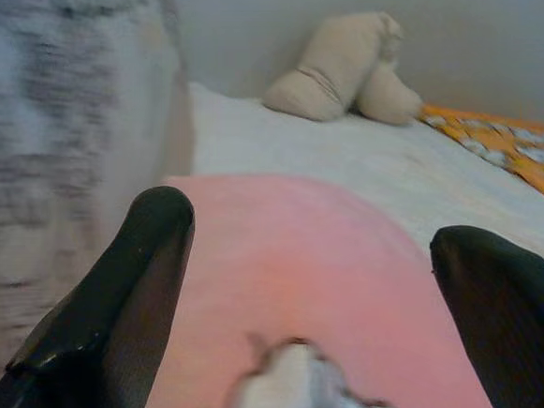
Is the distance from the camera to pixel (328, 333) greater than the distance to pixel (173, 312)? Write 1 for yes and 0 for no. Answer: 1
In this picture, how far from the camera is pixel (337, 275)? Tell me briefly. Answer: Depth: 22.8 cm.
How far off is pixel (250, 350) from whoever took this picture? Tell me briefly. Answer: Looks like 17.7 cm.
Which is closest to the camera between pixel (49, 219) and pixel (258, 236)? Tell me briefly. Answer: Pixel (49, 219), it seems.
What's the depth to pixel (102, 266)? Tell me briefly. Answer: Approximately 6.9 cm.
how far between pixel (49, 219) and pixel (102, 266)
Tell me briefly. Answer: Straight line: 11.3 cm.
